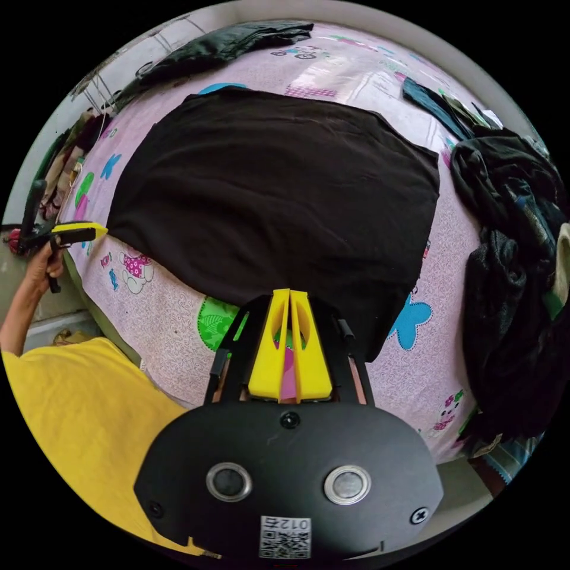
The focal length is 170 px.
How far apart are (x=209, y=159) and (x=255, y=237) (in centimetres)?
17.4

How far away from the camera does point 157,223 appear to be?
0.248 m

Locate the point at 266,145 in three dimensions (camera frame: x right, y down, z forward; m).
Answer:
(-0.028, -0.231, 0.206)

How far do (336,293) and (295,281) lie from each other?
5.9cm

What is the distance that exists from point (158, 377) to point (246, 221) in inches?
13.46

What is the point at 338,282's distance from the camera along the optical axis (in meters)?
0.218

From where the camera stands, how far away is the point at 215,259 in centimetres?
23.2

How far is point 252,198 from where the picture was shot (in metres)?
0.215

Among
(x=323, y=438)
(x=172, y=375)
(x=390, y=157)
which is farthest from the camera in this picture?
(x=172, y=375)

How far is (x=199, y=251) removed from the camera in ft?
0.771

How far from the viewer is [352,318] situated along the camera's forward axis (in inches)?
8.76

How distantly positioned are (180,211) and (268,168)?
0.162m

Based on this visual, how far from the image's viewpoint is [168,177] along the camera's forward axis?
0.225m

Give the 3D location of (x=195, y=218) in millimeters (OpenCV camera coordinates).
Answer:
(-143, -116, 232)

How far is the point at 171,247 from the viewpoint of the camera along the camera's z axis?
24.5 centimetres

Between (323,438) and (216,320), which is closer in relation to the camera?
(323,438)

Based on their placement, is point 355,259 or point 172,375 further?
point 172,375

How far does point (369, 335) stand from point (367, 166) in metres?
0.259

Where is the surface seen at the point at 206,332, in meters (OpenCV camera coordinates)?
(-0.124, 0.067, 0.245)

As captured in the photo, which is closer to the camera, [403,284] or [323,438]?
[323,438]

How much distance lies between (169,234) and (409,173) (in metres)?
0.431

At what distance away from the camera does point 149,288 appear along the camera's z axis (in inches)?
10.39

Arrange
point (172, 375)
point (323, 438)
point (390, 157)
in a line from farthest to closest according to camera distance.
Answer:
point (172, 375) → point (390, 157) → point (323, 438)
